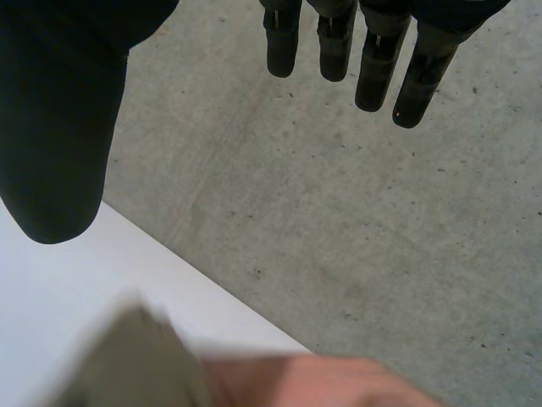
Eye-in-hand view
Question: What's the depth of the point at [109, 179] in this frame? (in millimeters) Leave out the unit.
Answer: 789

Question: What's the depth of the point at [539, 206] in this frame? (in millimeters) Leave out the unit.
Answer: 582

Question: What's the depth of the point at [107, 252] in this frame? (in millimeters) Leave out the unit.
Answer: 645

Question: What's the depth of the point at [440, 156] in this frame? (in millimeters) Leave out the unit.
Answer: 616

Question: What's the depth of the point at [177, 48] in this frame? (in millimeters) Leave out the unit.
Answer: 726

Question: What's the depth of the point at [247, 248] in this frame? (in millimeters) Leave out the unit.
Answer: 718

